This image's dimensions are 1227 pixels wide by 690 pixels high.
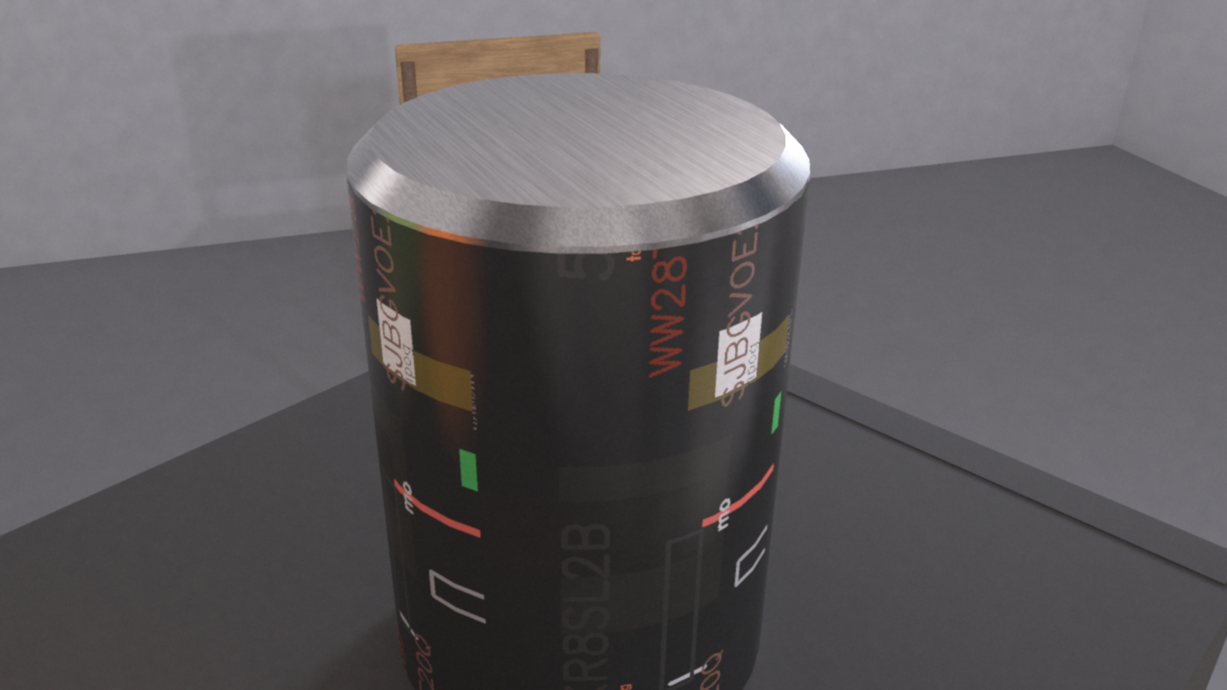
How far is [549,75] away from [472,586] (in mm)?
93

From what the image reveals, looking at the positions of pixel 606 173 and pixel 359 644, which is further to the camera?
pixel 359 644

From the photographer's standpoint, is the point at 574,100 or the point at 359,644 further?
the point at 359,644

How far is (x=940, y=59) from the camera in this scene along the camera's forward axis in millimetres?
3853

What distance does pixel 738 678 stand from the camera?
20.4 cm

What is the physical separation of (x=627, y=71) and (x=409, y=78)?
1477 mm

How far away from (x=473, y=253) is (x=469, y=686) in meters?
0.085

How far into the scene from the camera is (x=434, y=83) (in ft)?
7.139

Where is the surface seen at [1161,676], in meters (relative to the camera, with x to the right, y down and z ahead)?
(0.111, 0.067, 0.220)

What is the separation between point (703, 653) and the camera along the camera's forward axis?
0.623 ft

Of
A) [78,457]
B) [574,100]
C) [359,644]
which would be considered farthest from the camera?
[78,457]

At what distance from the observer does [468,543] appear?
0.174 m

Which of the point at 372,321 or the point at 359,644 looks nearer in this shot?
the point at 372,321

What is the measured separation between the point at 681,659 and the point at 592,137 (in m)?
0.090

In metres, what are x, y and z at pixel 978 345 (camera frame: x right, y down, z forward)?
(0.960, 0.001, 2.850)

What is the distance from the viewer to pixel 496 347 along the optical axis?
153 mm

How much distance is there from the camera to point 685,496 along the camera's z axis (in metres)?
0.169

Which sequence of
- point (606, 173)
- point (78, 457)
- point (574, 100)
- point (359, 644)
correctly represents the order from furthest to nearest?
1. point (78, 457)
2. point (359, 644)
3. point (574, 100)
4. point (606, 173)

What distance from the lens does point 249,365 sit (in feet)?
8.891

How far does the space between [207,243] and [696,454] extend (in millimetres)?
3429

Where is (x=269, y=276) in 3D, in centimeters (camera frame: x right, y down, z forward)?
(-100.1, -20.0, 315.4)

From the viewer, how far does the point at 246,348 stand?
9.142 ft

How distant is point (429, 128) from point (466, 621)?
0.082m
